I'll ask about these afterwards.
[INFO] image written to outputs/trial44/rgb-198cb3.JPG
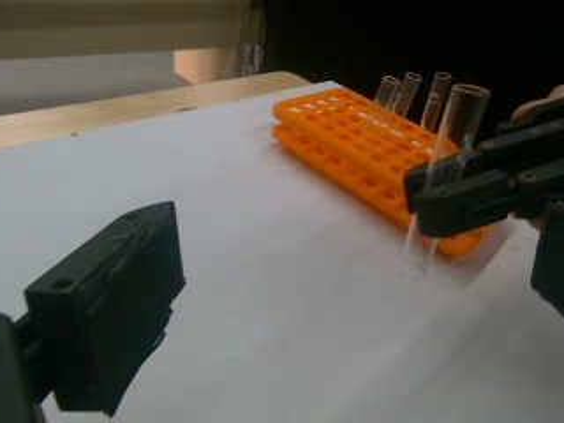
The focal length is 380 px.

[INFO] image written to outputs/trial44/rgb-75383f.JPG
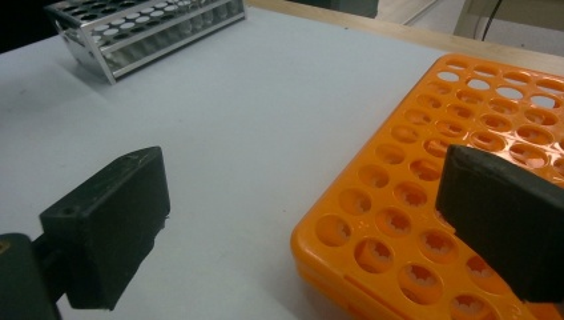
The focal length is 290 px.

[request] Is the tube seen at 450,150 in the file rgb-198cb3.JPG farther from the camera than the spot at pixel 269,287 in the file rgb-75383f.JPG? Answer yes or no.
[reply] No.
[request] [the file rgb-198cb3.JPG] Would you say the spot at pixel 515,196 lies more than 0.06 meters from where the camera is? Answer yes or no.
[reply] Yes.
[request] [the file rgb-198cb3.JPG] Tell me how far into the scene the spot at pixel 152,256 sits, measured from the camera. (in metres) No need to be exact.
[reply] Approximately 0.08 meters.
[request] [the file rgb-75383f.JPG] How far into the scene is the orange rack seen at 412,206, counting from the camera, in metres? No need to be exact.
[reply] Approximately 0.16 meters.
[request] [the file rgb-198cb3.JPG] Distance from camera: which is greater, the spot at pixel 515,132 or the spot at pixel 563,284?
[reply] The spot at pixel 515,132.
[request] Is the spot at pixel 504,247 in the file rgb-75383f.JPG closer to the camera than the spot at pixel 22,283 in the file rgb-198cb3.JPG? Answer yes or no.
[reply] Yes.
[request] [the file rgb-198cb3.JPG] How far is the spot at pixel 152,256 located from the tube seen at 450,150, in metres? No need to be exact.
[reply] Approximately 0.12 meters.
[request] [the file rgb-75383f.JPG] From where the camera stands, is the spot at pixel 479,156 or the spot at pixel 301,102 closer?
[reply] The spot at pixel 479,156.
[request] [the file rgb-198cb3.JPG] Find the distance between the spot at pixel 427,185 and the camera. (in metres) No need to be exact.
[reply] Approximately 0.16 meters.
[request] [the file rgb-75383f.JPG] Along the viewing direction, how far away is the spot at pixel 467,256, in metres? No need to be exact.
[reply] Approximately 0.14 meters.
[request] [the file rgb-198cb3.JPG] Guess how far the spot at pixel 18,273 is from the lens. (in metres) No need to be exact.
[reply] Approximately 0.25 meters.
